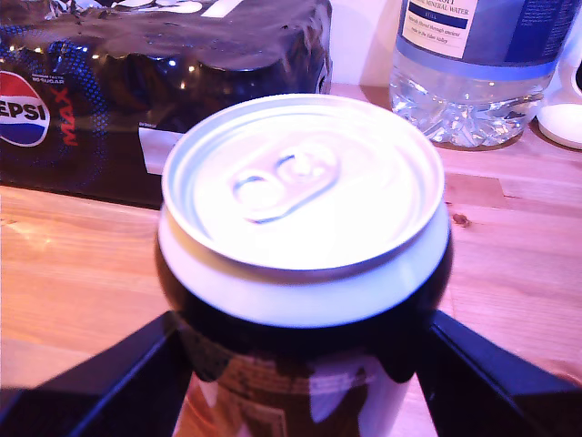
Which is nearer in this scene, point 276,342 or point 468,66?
point 276,342

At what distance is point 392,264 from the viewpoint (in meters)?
0.076

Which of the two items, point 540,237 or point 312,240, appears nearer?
point 312,240

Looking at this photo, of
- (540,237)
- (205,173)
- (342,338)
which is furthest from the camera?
(540,237)

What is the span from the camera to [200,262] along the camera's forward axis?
7.8 cm

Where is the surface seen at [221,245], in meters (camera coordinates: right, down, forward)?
(-0.014, 0.005, 0.077)

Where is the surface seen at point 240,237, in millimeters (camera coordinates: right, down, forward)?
(-11, 3, 79)

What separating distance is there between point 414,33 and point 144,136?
25.3cm

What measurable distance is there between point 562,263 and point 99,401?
1.028ft

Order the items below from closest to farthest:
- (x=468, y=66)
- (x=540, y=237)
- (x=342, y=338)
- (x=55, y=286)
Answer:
(x=342, y=338) < (x=55, y=286) < (x=540, y=237) < (x=468, y=66)

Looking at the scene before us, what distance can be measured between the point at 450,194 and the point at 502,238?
0.194 ft

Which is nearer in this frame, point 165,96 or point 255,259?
point 255,259

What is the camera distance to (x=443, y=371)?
103 millimetres

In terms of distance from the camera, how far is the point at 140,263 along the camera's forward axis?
0.284m

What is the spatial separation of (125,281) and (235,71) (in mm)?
152

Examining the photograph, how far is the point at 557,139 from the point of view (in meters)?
0.418

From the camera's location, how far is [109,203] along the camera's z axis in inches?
13.09

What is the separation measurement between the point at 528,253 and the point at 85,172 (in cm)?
33.6

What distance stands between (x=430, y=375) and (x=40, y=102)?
1.003 feet

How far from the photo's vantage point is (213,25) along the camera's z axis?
30.9 cm

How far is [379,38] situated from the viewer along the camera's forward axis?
48.6cm

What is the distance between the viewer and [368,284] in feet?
0.242

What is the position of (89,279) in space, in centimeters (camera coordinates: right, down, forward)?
(-13.7, 3.8, 27.2)
